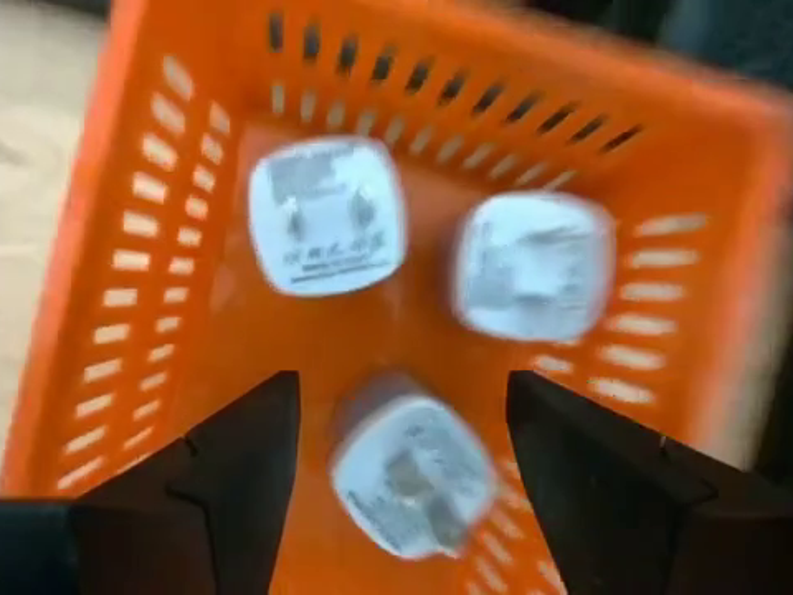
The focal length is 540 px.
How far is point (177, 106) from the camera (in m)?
0.10
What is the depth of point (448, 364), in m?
0.14
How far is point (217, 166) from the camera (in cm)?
12.7
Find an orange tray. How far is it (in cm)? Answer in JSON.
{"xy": [508, 101], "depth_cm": 10.2}
